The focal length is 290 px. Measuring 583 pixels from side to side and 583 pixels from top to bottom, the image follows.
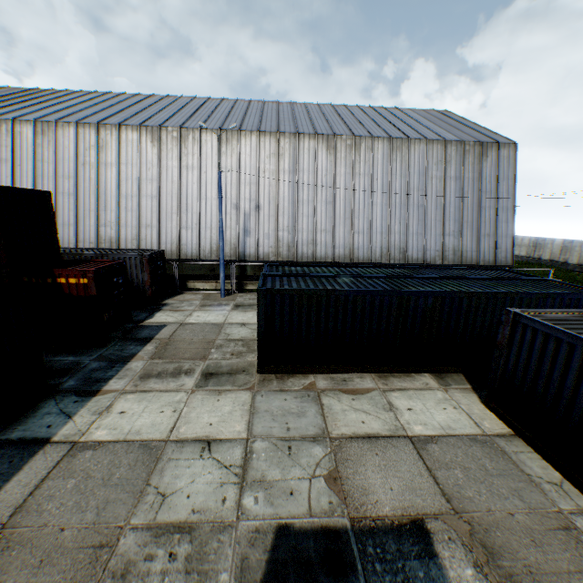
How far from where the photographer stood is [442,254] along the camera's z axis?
22812 mm

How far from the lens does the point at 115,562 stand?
447 centimetres

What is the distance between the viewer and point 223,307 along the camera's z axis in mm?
17109

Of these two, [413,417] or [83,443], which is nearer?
[83,443]

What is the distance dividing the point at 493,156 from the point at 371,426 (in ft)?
82.3

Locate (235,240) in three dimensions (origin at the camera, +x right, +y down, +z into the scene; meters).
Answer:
(-4.20, -3.79, 21.88)

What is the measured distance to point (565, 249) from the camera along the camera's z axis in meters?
36.2

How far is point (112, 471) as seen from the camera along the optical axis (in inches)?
238

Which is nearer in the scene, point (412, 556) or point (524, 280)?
point (412, 556)

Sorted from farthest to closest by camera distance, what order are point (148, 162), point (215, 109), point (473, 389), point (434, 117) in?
point (434, 117)
point (215, 109)
point (148, 162)
point (473, 389)

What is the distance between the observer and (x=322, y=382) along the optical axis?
9.58m

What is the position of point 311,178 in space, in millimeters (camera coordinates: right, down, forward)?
(1556, -8608, 22125)

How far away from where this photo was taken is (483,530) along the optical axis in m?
5.09

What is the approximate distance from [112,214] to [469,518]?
2484 centimetres

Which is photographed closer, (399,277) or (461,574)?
(461,574)

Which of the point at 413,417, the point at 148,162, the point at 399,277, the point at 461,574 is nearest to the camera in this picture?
the point at 461,574

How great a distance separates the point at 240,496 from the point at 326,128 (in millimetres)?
24937

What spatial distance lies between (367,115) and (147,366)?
1156 inches

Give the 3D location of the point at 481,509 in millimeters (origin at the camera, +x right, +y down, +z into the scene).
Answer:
(3561, 4090, 5465)

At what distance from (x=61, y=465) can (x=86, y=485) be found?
3.18 feet

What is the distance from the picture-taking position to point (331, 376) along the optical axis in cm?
993

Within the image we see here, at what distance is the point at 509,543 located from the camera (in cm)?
490

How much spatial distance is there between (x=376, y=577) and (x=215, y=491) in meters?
3.08
